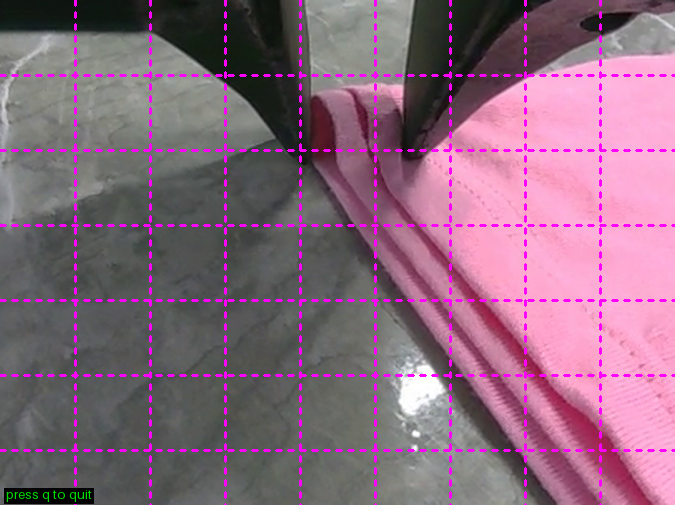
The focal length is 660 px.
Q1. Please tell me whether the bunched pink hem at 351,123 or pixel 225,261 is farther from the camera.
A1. The bunched pink hem at 351,123

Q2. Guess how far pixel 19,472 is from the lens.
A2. 8.7 centimetres

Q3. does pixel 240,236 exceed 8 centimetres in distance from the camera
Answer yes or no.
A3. Yes

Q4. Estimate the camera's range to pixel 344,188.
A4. 13.7 centimetres

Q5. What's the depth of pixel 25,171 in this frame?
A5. 12.8 centimetres

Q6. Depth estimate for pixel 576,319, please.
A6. 12.0 centimetres

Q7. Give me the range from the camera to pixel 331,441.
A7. 9.7 centimetres

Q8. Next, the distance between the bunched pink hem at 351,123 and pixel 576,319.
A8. 6.5 centimetres

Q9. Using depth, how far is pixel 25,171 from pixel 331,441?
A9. 8.1 centimetres

